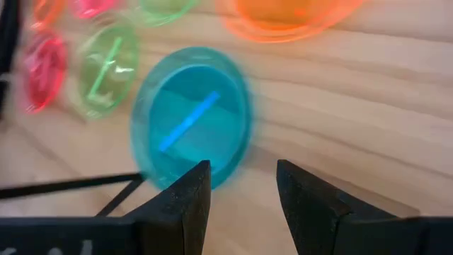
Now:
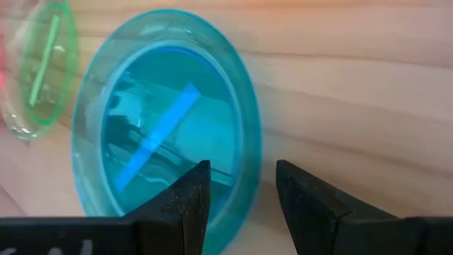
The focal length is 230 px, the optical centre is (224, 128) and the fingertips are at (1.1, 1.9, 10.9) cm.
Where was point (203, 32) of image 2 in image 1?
[225, 63]
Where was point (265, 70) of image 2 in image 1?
[265, 88]
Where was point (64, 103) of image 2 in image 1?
[125, 97]
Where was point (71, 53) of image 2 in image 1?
[132, 64]
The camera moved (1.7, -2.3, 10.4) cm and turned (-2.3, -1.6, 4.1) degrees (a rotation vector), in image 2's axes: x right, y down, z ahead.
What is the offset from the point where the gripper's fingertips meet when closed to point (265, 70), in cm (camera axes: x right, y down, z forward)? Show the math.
Match in image 1: (265, 88)
Lens distortion: small
Corrected for the turn = (265, 88) rotated by (2.3, 1.6, -4.1) degrees = (269, 75)
Parallax in y = 75 - 70 = 5 px, too small to triangulate
Depth ≈ 11.8 cm
Right of the camera = (x - centre x) × depth / focal length = (265 - 224) × 11.8 / 230 = 2.1 cm
Down from the camera = (y - centre y) × depth / focal length = (70 - 128) × 11.8 / 230 = -3.0 cm
Offset = (right, down, depth) - fingertips = (2.1, -3.0, 11.8) - (1.1, 1.9, 10.9) = (1.0, -4.9, 0.9) cm
Between the fingers? no
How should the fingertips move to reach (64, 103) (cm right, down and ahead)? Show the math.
Match in image 1: (125, 97)
Lens distortion: small
Corrected for the turn = (125, 97) rotated by (2.3, 1.6, -4.1) degrees = (130, 95)
Parallax in x = 130 - 64 = 66 px
Pixels from centre = 130 - 224 = -94 px
Depth = (focal length × move right - pixels from centre × move ahead) / parallax = (230 × 1.7 - (-94) × 10.4) / 66 = (391 - (-977.6)) / 66 = 1368.6 / 66 = 20.7 cm
Right of the camera ≈ -14.5 cm
Down from the camera ≈ -2.4 cm
Offset = (right, down, depth) - fingertips = (-14.5, -2.4, 20.7) - (1.1, 1.9, 10.9) = (-15.6, -4.3, 9.8) cm
Between the fingers? no
